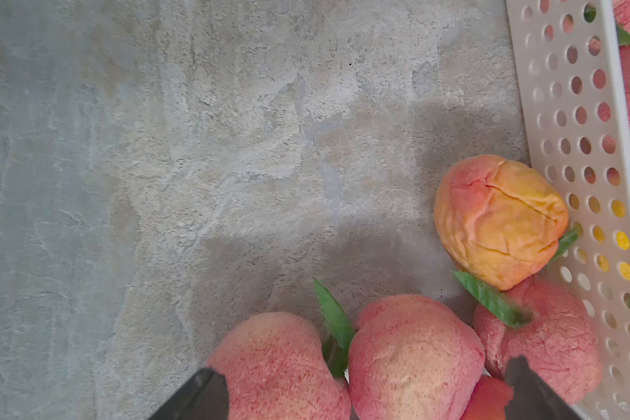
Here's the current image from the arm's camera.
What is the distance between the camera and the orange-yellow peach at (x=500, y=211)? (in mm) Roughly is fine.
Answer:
about 192 mm
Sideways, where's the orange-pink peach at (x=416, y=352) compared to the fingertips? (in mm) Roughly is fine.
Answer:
right: 20 mm
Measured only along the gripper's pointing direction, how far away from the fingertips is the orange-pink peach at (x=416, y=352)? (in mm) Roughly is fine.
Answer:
about 55 mm
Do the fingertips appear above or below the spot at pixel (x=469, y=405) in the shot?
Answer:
above
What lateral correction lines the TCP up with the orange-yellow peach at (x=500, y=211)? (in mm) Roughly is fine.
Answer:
right: 64 mm
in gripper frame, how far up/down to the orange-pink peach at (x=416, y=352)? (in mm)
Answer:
down: 61 mm
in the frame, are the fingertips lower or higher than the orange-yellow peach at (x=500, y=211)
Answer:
lower
